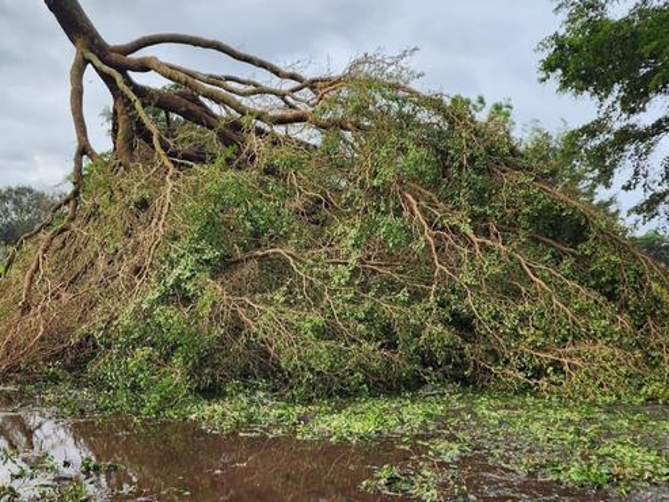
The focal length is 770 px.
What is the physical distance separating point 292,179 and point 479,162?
2413 millimetres

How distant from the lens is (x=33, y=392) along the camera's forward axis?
8.77 m

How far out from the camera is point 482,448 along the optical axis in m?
6.05

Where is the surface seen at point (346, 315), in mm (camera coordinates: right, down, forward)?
(129, 684, 8158)

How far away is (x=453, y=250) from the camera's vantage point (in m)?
9.09

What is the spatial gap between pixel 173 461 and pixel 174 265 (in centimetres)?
314

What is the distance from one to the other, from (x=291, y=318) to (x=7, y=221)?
68.6 metres

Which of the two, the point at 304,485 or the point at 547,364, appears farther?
the point at 547,364

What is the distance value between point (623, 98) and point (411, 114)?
291 inches

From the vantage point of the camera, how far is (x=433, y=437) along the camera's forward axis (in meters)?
6.41

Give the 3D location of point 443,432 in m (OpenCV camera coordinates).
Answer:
(0.93, 1.55, 6.61)

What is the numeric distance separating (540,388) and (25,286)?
647 cm

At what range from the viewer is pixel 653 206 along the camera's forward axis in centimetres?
1701

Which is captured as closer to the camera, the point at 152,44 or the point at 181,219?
the point at 181,219

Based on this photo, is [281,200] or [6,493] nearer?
[6,493]

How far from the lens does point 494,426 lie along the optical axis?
6792 millimetres

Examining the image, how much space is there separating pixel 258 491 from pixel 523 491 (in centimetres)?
170

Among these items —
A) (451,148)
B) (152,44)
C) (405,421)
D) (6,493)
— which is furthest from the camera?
(152,44)

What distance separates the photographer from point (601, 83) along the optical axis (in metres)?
15.0

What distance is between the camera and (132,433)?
22.1ft

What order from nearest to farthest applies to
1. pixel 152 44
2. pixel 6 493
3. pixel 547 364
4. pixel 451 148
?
pixel 6 493
pixel 547 364
pixel 451 148
pixel 152 44

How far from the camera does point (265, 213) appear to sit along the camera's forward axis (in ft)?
29.6

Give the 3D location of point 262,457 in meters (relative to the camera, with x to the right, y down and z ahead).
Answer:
(-0.55, 1.58, 5.86)
